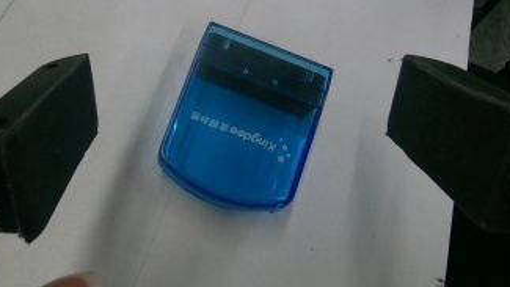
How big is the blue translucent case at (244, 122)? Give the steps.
Physical size ~ 6.1 cm
Opposite edges: (215, 202), (274, 45)
Size in the image = sqrt((274 - 215)**2 + (202 - 45)**2) = 168 px
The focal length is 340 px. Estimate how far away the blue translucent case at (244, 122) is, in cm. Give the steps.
Distance from the camera = focal length * physical size / size in the image = 340 * 6.1 / 168 = 12.3 cm
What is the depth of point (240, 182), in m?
0.112
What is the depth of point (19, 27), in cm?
14.0
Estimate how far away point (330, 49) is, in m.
0.157
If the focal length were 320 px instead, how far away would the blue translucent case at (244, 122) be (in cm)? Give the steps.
Distance from the camera = focal length * physical size / size in the image = 320 * 6.1 / 168 = 11.6 cm
